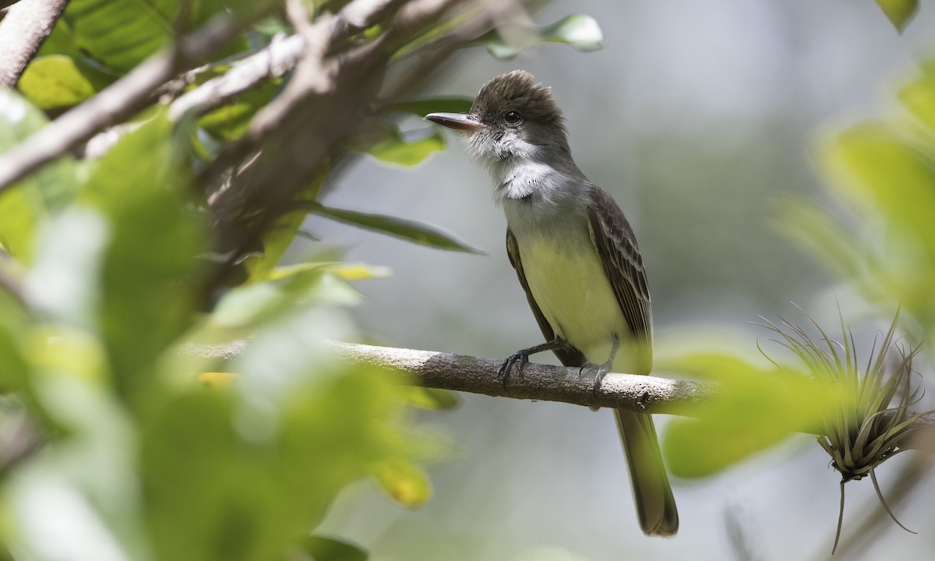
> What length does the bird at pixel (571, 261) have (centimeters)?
18.0cm
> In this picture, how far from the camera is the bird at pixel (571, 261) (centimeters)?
50.8cm
